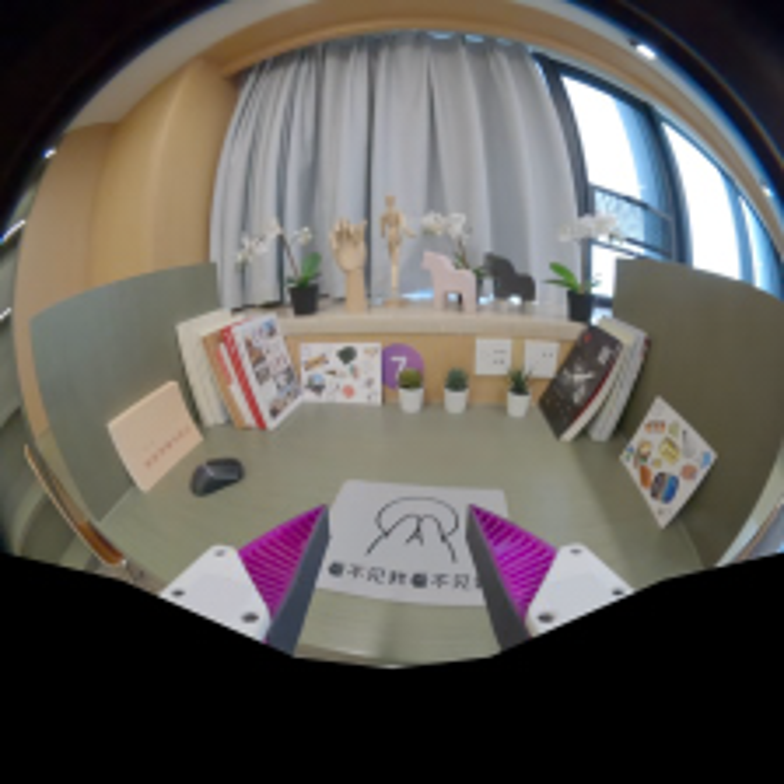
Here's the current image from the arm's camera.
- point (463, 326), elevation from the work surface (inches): 7.4
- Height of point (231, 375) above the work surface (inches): 5.1
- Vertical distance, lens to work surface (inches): 13.1
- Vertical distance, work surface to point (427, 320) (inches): 7.9
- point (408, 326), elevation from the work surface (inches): 7.3
